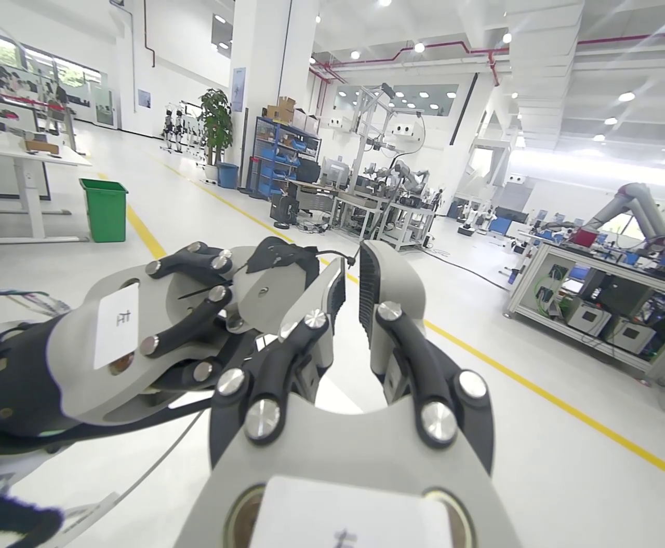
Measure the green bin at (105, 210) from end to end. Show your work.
Real span ≈ 54.3 cm
Opposite edges: (103, 180), (103, 242)
Span in the image = 242 - 180 = 62 px
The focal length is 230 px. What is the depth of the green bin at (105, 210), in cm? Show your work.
Distance from the camera = focal length · real span / span in the image = 230 · 54.3 / 62 = 201.4 cm
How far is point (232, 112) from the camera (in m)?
4.454
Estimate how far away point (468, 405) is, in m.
0.063
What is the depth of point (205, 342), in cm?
11.2
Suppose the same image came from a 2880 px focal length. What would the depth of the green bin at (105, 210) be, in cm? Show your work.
Distance from the camera = focal length · real span / span in the image = 2880 · 54.3 / 62 = 2522.3 cm
